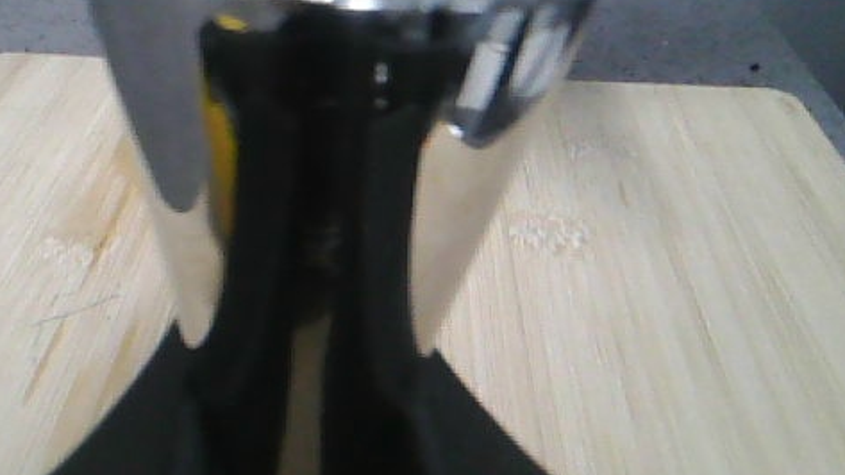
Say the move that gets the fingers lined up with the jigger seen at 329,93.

right by 0.2 cm; up by 5.2 cm

